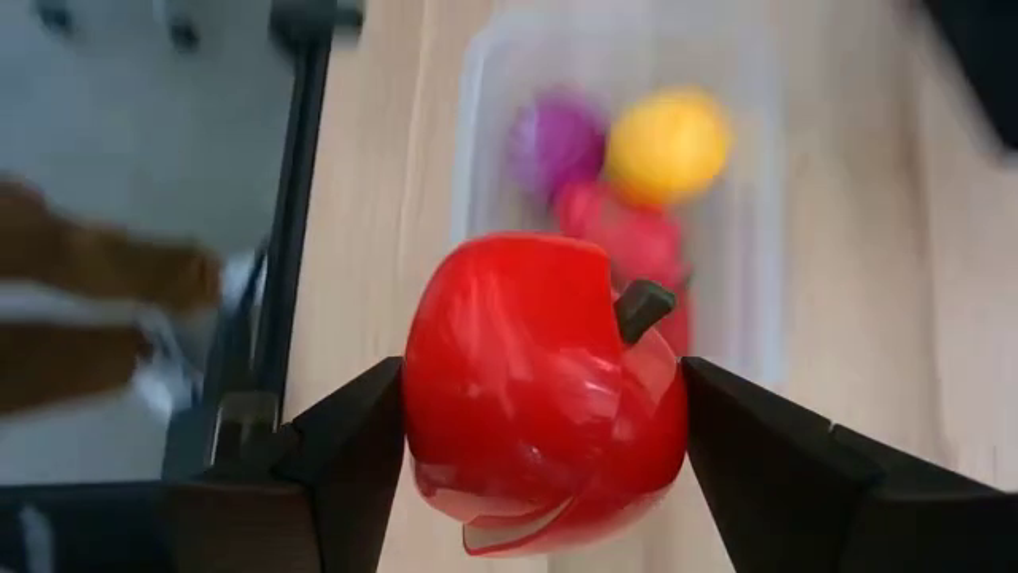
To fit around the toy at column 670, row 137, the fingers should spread 0.051 m.
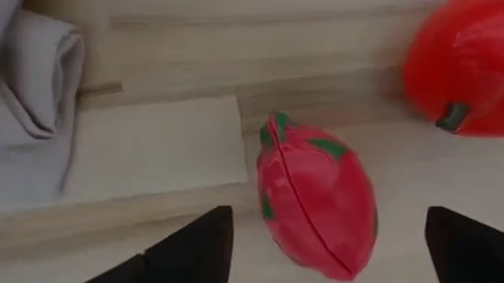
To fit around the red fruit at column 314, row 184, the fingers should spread 0.043 m.
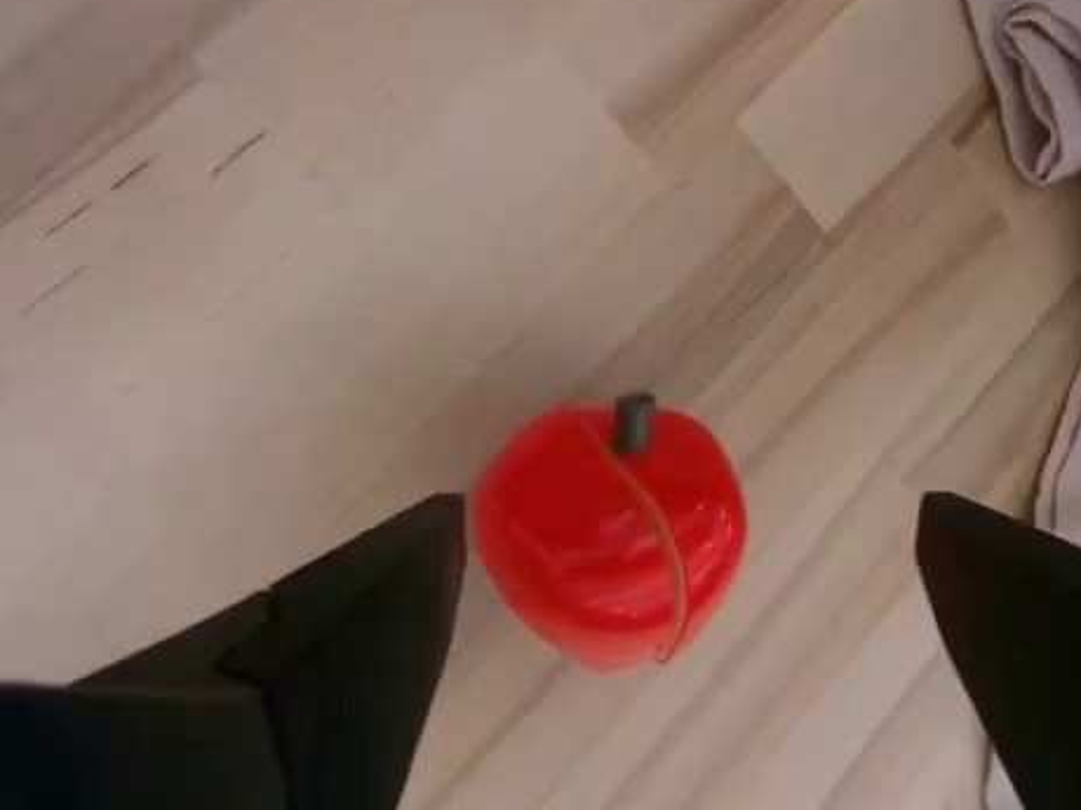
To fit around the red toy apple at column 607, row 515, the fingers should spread 0.058 m.
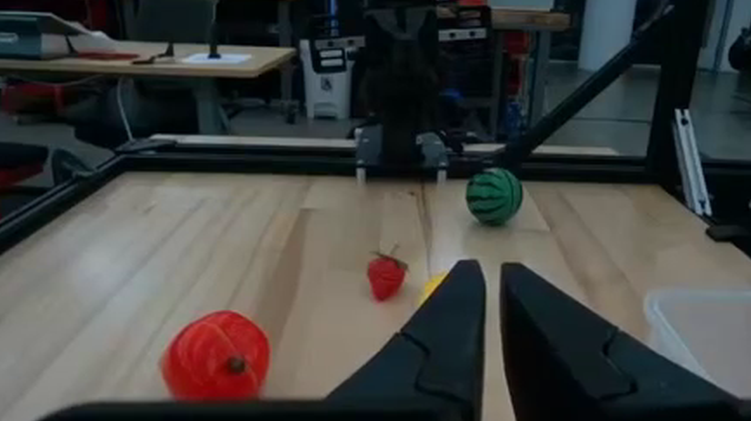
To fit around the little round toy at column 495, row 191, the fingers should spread 0.060 m.
